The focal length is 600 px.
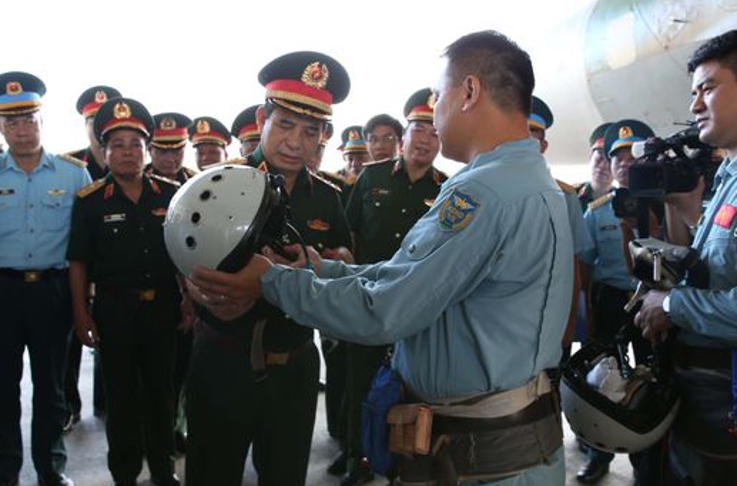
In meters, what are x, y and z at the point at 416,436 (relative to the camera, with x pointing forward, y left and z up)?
(1.24, -0.10, -0.40)

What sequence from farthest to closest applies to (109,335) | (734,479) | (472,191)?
(109,335)
(734,479)
(472,191)

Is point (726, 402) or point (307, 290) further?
point (726, 402)

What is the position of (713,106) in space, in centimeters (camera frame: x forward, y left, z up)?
(164, -95, 38)

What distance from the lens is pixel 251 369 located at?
1725 millimetres

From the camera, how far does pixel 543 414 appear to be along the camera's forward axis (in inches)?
50.4

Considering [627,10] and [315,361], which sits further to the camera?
[627,10]

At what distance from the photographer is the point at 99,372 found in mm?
3832

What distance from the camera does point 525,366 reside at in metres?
1.24

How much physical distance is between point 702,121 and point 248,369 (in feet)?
4.87

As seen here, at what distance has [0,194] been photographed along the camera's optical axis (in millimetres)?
2788

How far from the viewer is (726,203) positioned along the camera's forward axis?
5.38ft

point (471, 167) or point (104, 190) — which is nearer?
point (471, 167)

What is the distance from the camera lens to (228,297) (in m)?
1.35

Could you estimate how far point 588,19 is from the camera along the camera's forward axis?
4.82 m

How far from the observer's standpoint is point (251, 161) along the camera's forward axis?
198 centimetres

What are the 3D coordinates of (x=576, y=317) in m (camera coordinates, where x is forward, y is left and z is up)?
(3.23, -1.13, -0.40)

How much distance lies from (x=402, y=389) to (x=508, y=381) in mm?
248

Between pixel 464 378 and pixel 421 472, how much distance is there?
0.23 meters

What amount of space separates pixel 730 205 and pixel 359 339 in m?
1.11

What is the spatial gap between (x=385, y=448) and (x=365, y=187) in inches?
86.2

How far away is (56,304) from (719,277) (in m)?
2.70

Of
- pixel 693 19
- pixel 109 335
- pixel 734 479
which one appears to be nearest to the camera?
pixel 734 479
